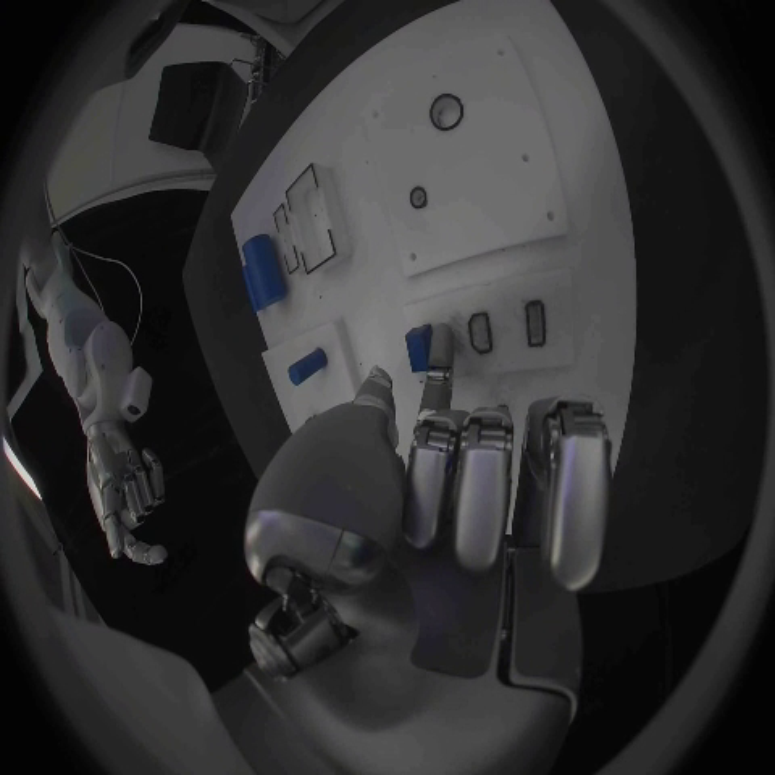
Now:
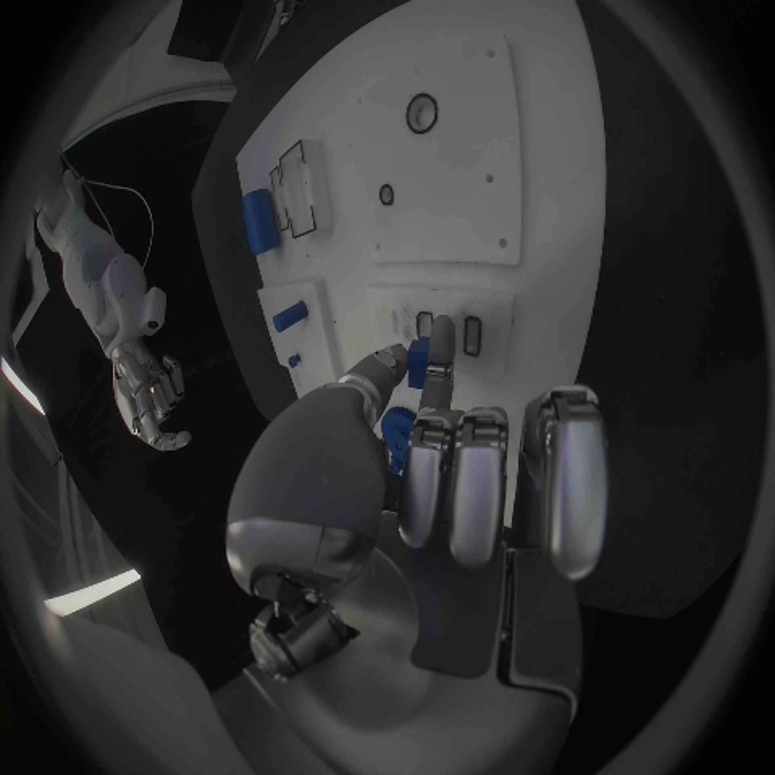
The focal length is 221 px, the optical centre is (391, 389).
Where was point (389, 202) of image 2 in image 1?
[422, 204]
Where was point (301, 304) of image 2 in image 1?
[318, 351]
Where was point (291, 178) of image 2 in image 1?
[300, 211]
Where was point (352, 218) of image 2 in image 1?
[376, 237]
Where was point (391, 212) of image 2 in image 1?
[425, 214]
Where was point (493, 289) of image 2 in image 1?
[545, 269]
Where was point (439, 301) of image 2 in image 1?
[494, 296]
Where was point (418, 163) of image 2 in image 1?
[450, 158]
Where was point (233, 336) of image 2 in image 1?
[235, 417]
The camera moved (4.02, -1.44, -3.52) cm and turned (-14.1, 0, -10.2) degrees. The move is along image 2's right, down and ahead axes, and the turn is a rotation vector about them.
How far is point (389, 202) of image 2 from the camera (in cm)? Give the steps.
Match in image 1: (422, 204)
Lens distortion: too large to triangulate
Depth by eye ≈ 13.1 cm
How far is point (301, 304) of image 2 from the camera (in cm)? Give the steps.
Match in image 1: (318, 351)
Lens distortion: too large to triangulate
Depth by eye ≈ 22.5 cm
